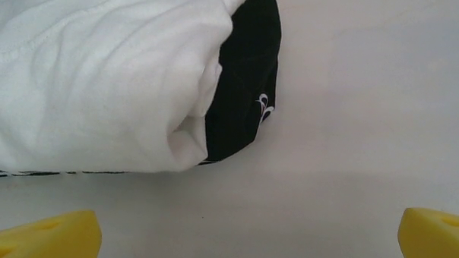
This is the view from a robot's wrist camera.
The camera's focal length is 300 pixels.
[INFO] vertical error from the gripper axis to the black garment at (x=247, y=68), wrist view: 1.6 cm up
[INFO] fingertip move to the inside-out t-shirt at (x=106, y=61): 6.1 cm to the left, 3.7 cm up and 5.5 cm forward
[INFO] the black garment forward offset from fingertips along the gripper's axis: 11.2 cm
